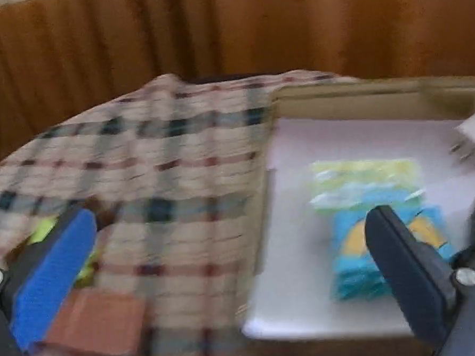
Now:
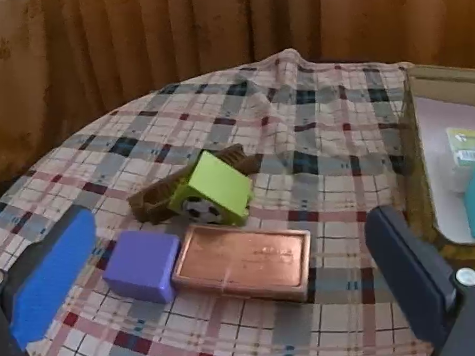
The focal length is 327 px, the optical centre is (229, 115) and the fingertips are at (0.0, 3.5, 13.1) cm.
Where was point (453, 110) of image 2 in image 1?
[336, 130]
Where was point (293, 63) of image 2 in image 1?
[165, 91]
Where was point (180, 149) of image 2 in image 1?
[52, 200]
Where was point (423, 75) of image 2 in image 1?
[295, 96]
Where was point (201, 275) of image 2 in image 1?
[52, 334]
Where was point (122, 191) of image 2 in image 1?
[1, 247]
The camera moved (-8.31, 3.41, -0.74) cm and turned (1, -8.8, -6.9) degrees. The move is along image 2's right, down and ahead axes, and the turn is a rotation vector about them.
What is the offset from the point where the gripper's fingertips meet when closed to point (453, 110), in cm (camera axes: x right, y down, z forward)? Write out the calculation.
Same point in image 1: (336, 130)
Lens distortion: too large to triangulate
Depth ≈ 25.4 cm
Right of the camera ≈ 21.1 cm
Down from the camera ≈ -0.5 cm
Offset = (right, down, depth) − fingertips = (21.1, -0.5, 25.4) − (0.0, 3.5, 13.1) = (21.1, -4.0, 12.3) cm
Would closing now pinch that exact spot? no
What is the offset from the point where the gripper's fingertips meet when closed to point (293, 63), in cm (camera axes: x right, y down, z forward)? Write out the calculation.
Same point in image 1: (165, 91)
Lens distortion: small
Corrected for the turn = (165, 91) rotated by (-1, 8.8, 6.9) degrees = (219, 93)
Disparity in x = 219 − 293 = -74 px
Pixels from centre = 219 − 229 = -10 px
Depth = (focal length × move right − pixels from centre × move ahead) / disparity = (327 × (-8.31) − (-10) × (-0.74)) / (-74) = (-2717.37 − 7.4) / (-74) = -2724.77 / (-74) = 36.8 cm
Right of the camera ≈ 7.4 cm
Down from the camera ≈ -6.0 cm
Offset = (right, down, depth) − fingertips = (7.4, -6.0, 36.8) − (0.0, 3.5, 13.1) = (7.4, -9.5, 23.7) cm
Would closing now pinch that exact spot? no
